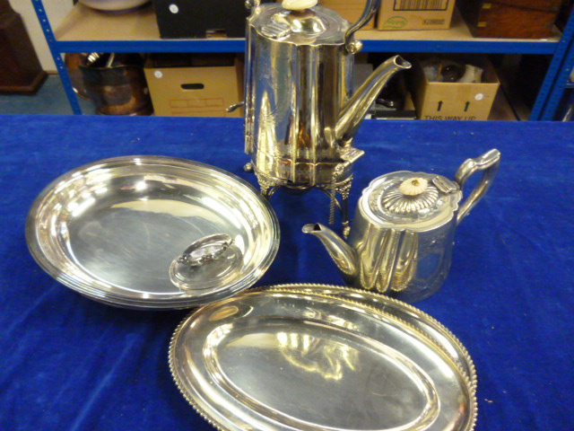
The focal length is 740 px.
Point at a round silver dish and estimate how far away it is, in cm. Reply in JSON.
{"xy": [152, 233], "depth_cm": 89.4}
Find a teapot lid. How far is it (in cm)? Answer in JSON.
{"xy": [411, 199], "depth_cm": 78.9}
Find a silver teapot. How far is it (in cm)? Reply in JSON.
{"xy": [407, 230], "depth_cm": 77.9}
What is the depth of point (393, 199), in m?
0.80
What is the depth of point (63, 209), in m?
0.91
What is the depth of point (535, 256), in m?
0.90
